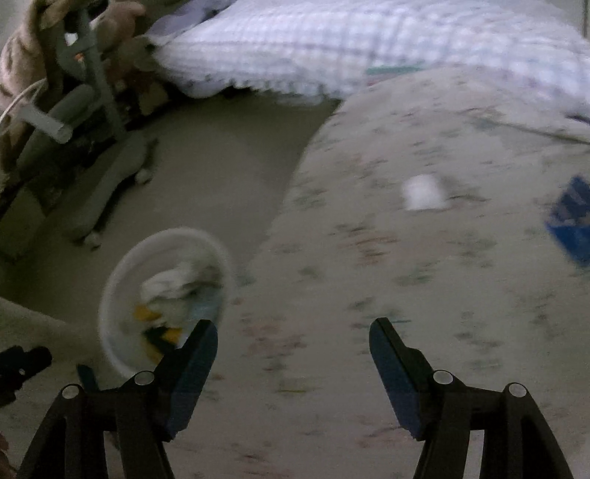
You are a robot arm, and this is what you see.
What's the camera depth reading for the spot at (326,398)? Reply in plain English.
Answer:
Seen from the camera, the spot at (326,398) lies at a depth of 15.3 centimetres.
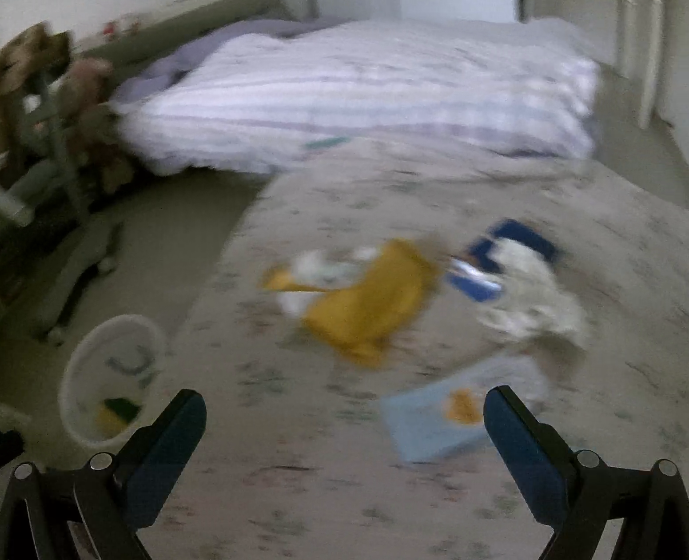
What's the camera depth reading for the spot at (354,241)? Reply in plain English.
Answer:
Seen from the camera, the spot at (354,241) lies at a depth of 31.2 centimetres.
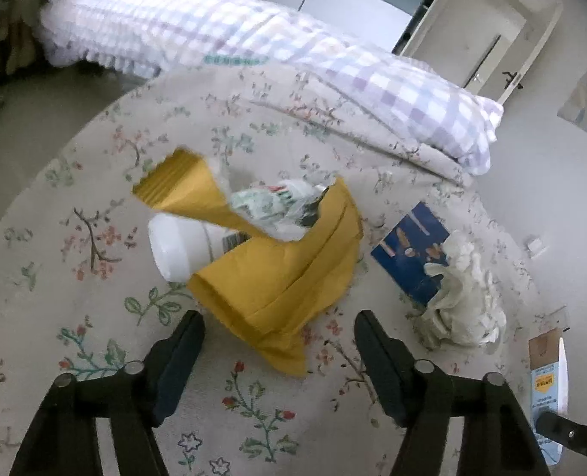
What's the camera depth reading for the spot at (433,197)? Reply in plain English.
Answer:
Seen from the camera, the spot at (433,197) lies at a depth of 30.1 centimetres.
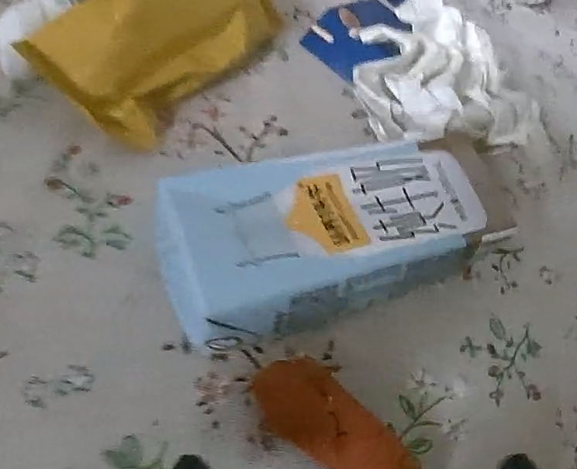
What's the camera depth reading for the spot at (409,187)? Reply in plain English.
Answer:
Seen from the camera, the spot at (409,187) lies at a depth of 15.5 centimetres.
